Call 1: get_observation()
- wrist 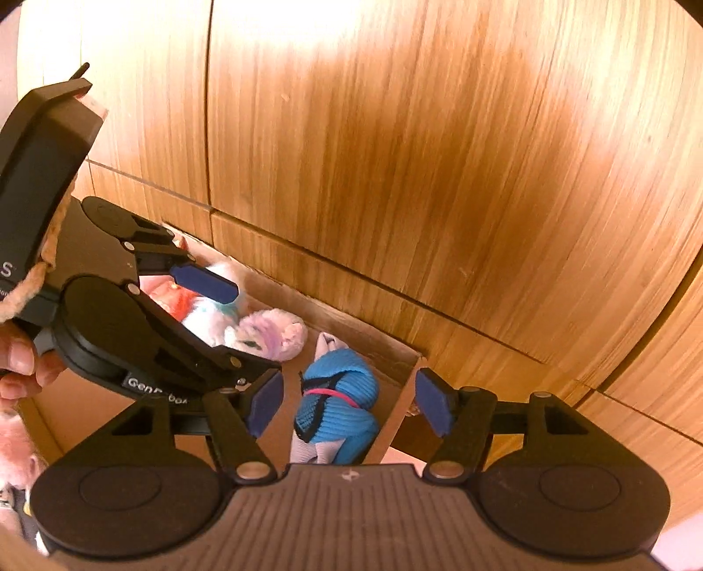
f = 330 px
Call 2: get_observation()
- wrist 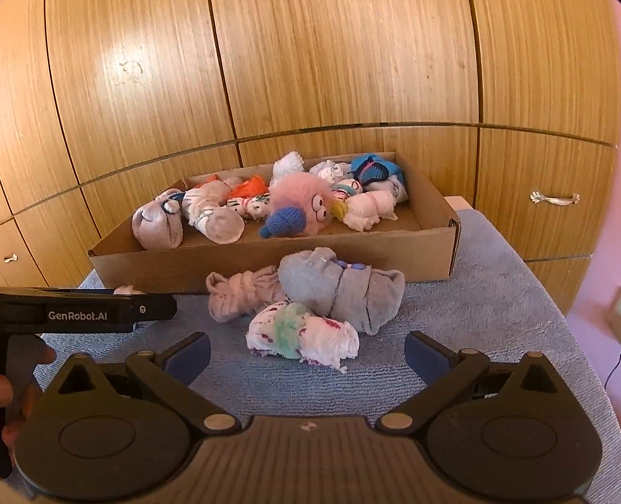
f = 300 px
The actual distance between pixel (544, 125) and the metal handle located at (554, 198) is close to 123 mm.
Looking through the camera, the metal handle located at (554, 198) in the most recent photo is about 358 mm away.
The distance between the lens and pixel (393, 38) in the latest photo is 281 mm.
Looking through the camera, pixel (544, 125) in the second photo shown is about 304 mm away.
